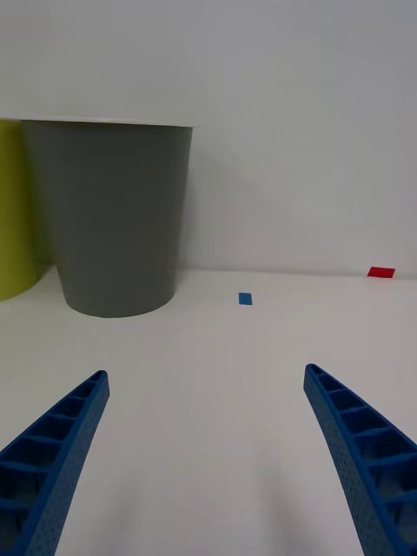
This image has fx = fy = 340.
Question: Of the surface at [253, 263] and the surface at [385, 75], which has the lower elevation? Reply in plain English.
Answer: Of the surface at [253, 263] and the surface at [385, 75], the surface at [253, 263] is lower.

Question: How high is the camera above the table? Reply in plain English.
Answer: The lens's height over the table is 0.221 m.

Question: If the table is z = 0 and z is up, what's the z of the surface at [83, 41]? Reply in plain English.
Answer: Relative to the table, the height of the surface at [83, 41] is 0.330 m.

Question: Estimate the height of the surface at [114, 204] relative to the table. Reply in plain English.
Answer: Measured up from the table, the surface at [114, 204] is at 0.145 m.

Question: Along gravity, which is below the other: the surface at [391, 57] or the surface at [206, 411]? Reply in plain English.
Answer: Of the surface at [391, 57] and the surface at [206, 411], the surface at [206, 411] is lower.

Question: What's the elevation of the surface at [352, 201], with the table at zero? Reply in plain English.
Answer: The surface at [352, 201] is 0.132 m above the table.

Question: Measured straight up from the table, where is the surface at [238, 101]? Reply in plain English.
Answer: Measured up from the table, the surface at [238, 101] is at 0.265 m.

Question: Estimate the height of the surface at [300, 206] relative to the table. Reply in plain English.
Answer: Measured up from the table, the surface at [300, 206] is at 0.120 m.

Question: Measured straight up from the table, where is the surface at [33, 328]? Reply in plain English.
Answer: Measured up from the table, the surface at [33, 328] is at 0.000 m.

